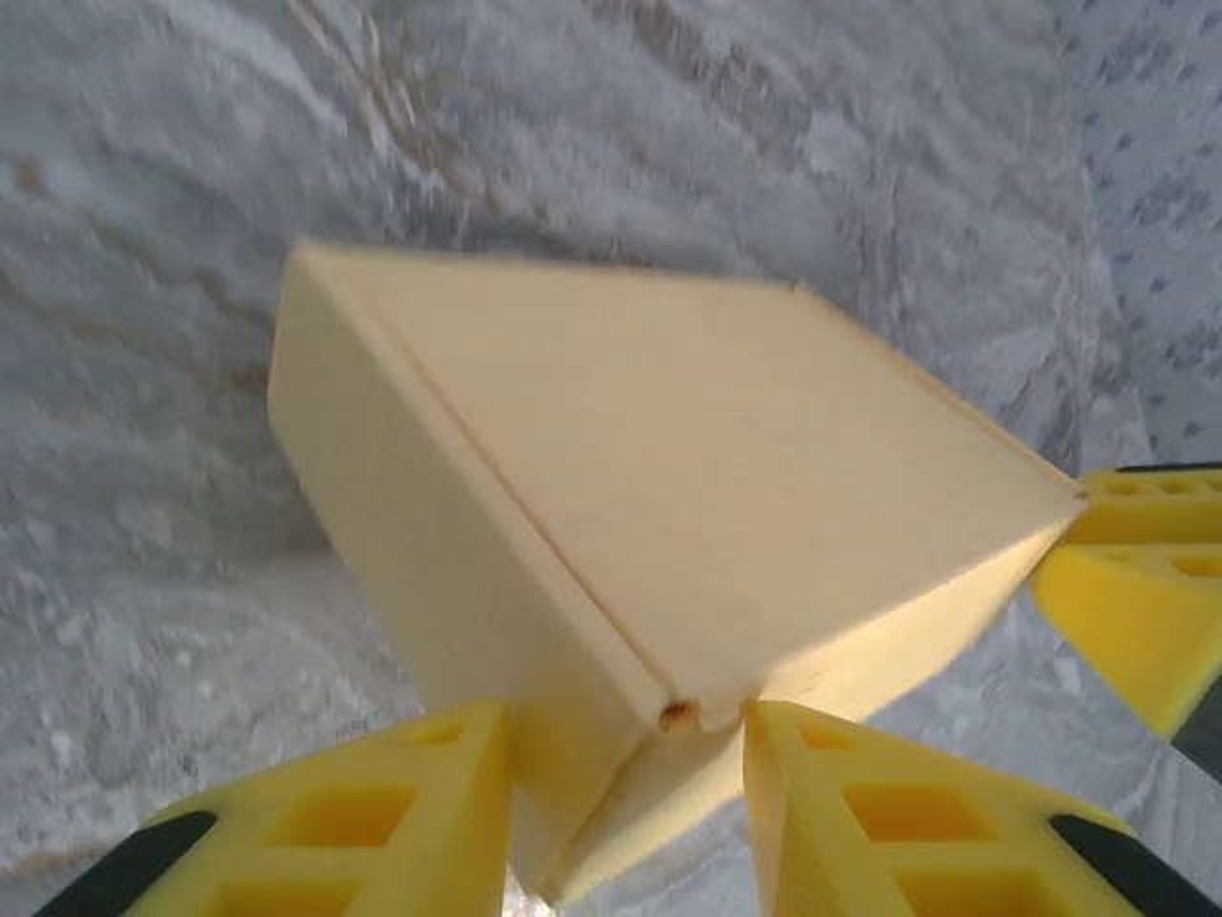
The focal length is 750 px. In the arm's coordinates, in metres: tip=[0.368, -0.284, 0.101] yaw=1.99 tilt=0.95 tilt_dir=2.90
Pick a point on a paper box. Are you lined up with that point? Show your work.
Paper box: pixel (625, 505)
Where the gripper would land if lowered straight down: (630, 741)
Gap right in the image ≈ 0.001 m
Gap up in the image ≈ 0.030 m
Image right, in the arm's axes = (cos(yaw), sin(yaw)) = (cos(1.99), sin(1.99)) = (-0.407, 0.913)
Image up, in the arm's axes = (-sin(yaw), cos(yaw)) = (-0.913, -0.407)
Move = gap right × image right + gap up × image up = 0.001 × (-0.407, 0.913) + 0.030 × (-0.913, -0.407) = (-0.028, -0.011) m
Target = tip + move = (0.368, -0.284) + (-0.028, -0.011) = (0.340, -0.295) m
Length of the move = √((-0.028)² + (-0.011)²) = 0.030 m
Lined up (within 0.02 m)? 0.030 ≥ 0.02, so no
